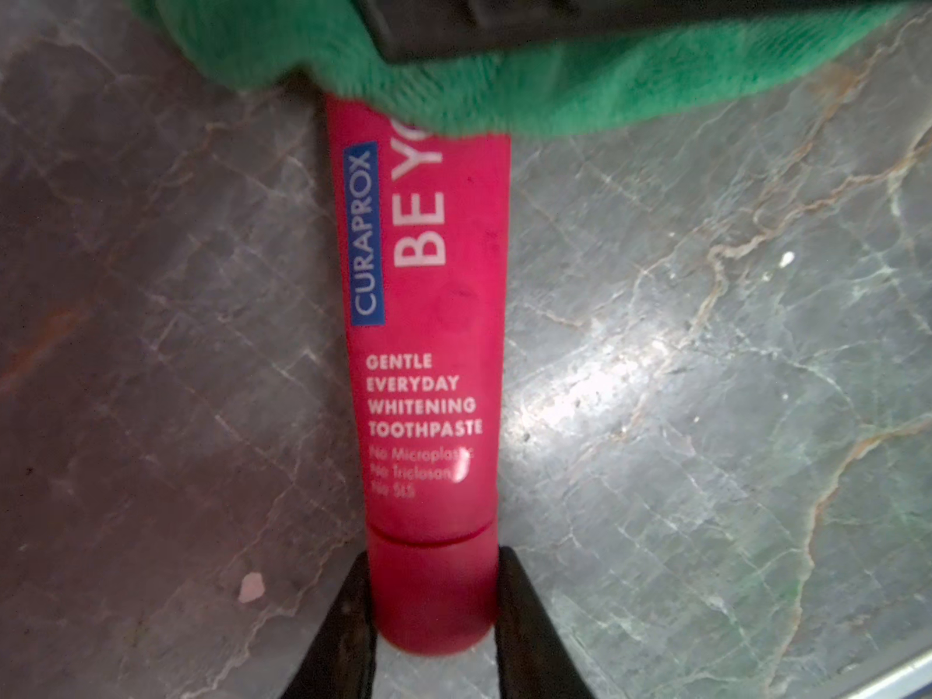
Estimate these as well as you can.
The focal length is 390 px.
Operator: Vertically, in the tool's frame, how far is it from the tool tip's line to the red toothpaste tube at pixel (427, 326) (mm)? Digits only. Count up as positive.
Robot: 58
